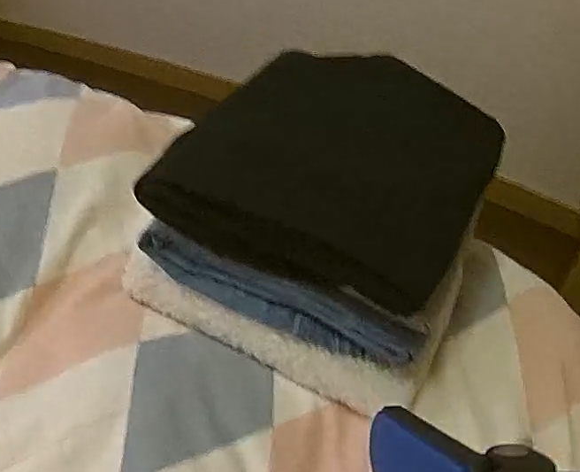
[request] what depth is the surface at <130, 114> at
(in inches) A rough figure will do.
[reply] Roughly 30 inches.
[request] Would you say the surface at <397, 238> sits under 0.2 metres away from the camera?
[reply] No.
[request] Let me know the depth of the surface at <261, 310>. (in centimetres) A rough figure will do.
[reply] Roughly 53 centimetres.
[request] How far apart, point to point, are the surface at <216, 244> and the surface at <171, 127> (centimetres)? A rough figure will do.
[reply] Roughly 31 centimetres.
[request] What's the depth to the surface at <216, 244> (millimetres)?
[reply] Roughly 494 millimetres.
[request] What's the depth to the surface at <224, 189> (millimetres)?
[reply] Roughly 472 millimetres.
